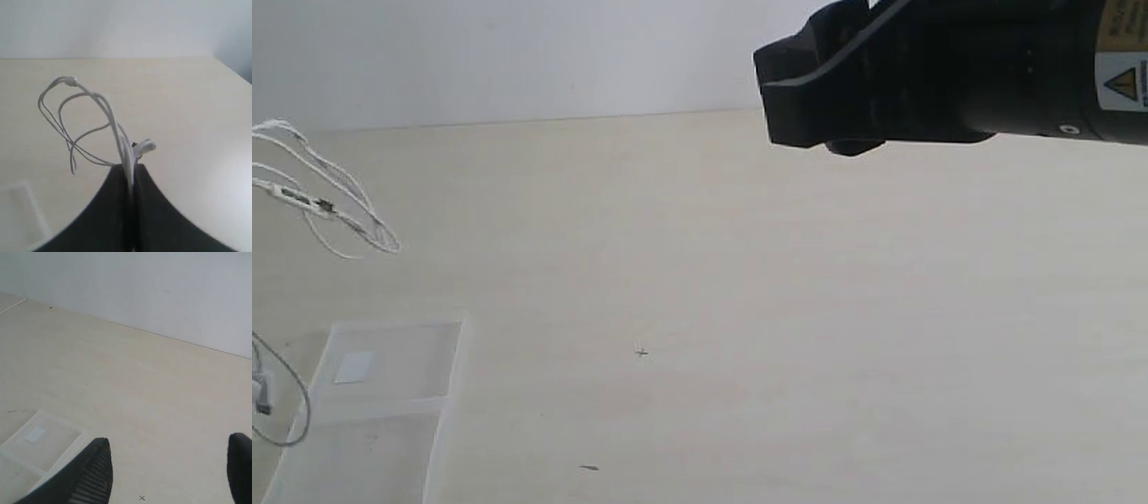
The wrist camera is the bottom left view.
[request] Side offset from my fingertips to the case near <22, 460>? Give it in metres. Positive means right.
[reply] -0.235
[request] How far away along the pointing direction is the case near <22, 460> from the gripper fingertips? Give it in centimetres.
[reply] 29.9
